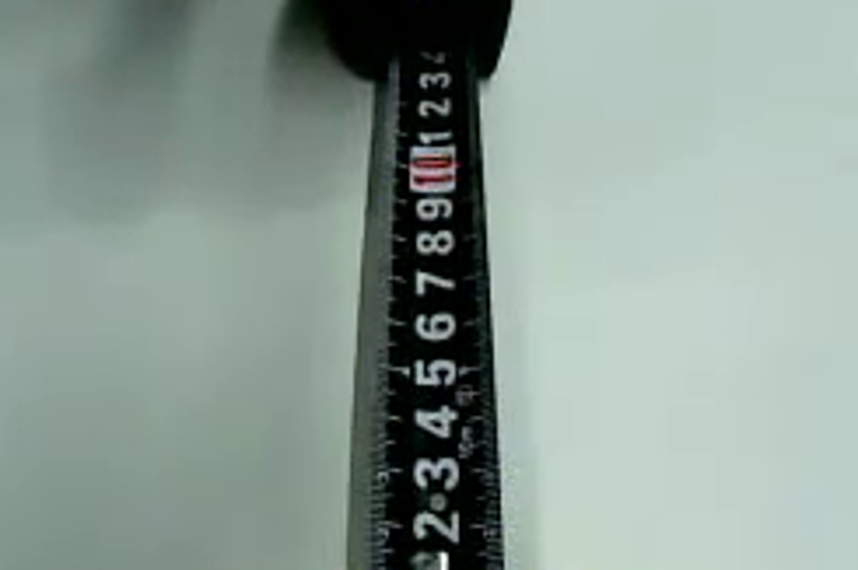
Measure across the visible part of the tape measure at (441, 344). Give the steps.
Actual span ≈ 2.4 cm
Opposite edges: (362, 349), (492, 342)
Apparent span = √((492 - 362)² + (349 - 342)²) = 130 px
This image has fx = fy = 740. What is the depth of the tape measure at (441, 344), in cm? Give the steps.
Depth = focal length × actual span / apparent span = 740 × 2.4 / 130 = 13.7 cm
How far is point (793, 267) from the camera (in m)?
0.171
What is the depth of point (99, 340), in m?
0.160
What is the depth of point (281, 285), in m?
0.169
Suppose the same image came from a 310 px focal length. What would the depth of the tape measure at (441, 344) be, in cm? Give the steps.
Depth = focal length × actual span / apparent span = 310 × 2.4 / 130 = 5.7 cm
